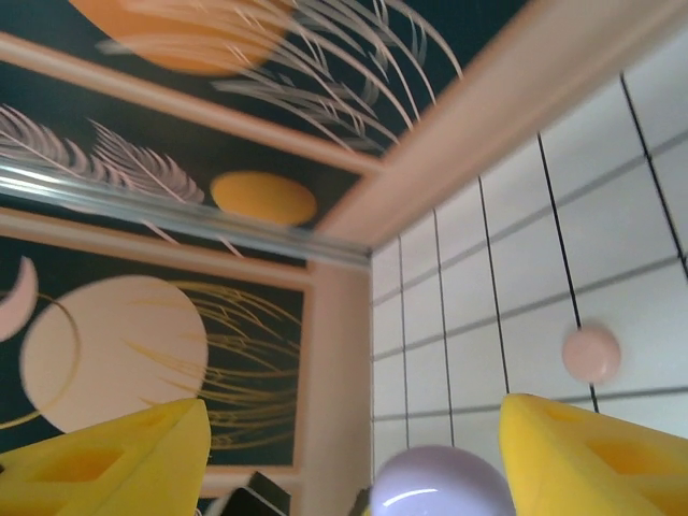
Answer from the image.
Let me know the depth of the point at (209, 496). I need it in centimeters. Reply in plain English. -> The depth of the point at (209, 496) is 63.3cm.
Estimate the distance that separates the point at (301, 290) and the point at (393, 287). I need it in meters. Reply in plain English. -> The 3D distance between the point at (301, 290) and the point at (393, 287) comes to 0.189m.
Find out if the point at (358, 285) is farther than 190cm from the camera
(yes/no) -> no
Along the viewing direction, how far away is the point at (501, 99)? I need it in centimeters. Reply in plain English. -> In this image, the depth of the point at (501, 99) is roughly 49.7cm.
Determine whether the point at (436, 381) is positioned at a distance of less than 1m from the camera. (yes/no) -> yes
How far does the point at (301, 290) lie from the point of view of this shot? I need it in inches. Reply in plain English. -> The z-distance from the camera to the point at (301, 290) is 32.2in.
